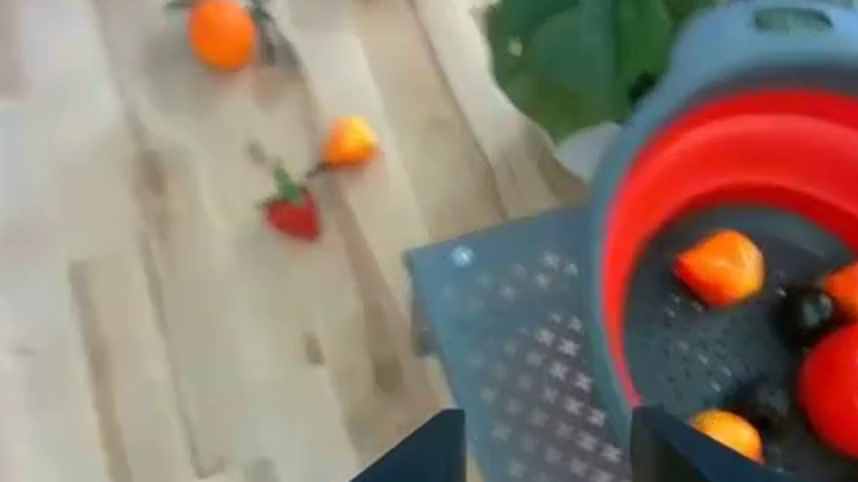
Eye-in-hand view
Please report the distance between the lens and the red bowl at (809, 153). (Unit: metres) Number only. 0.270
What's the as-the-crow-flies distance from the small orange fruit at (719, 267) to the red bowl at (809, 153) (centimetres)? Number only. 6.1
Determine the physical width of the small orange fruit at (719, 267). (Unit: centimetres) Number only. 3.2
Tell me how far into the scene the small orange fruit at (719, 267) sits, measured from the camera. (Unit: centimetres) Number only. 26.8
